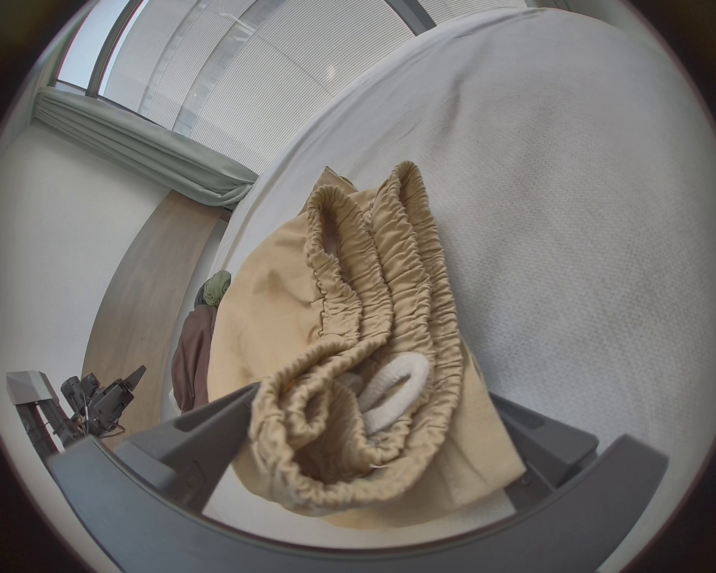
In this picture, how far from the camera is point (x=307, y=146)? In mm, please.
approx. 409 millimetres
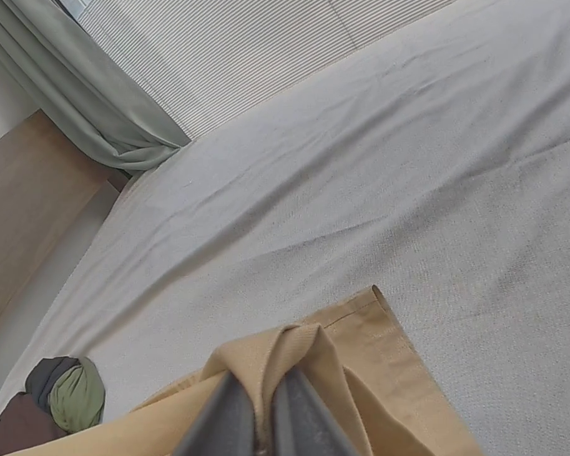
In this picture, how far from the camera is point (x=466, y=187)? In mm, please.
approx. 317 millimetres
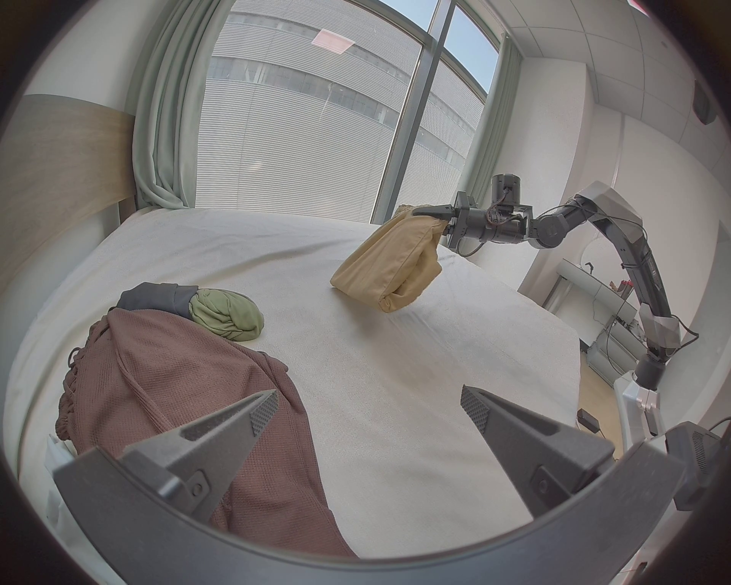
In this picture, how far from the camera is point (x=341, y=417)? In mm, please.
approx. 224 millimetres
